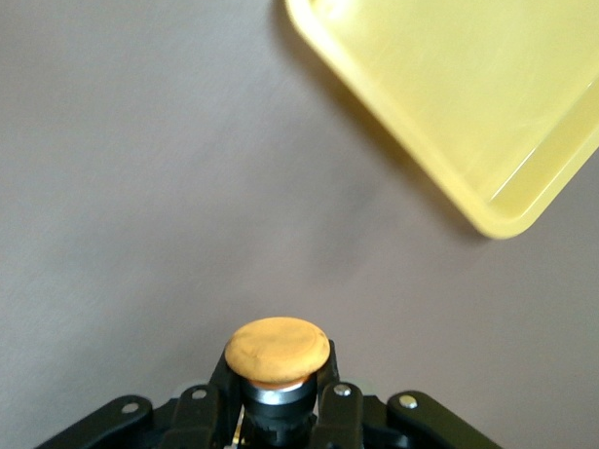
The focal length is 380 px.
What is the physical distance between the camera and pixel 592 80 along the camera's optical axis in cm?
32.2

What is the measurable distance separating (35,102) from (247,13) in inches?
5.73

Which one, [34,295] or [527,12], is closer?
[34,295]

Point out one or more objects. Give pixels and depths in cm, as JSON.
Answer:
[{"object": "yellow-capped button", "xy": [279, 352], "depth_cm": 13.1}]

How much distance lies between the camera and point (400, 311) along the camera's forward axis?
1.039 feet

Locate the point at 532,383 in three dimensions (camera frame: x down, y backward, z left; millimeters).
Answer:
(156, -365, -229)

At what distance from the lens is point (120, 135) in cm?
24.6

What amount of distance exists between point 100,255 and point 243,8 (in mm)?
192

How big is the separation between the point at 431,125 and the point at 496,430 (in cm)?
30.2

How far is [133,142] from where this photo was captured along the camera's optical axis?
0.25 metres

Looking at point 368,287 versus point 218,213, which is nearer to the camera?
point 218,213

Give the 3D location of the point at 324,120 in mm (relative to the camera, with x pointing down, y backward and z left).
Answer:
(-76, -274, -18)

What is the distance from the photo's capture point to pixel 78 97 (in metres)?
0.24

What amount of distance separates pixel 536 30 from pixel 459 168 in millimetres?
129

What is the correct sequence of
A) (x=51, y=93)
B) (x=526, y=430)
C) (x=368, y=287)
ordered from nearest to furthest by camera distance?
(x=51, y=93), (x=368, y=287), (x=526, y=430)

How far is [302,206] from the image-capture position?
0.925ft

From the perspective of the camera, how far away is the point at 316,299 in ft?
0.97

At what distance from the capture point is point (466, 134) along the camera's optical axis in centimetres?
30.4
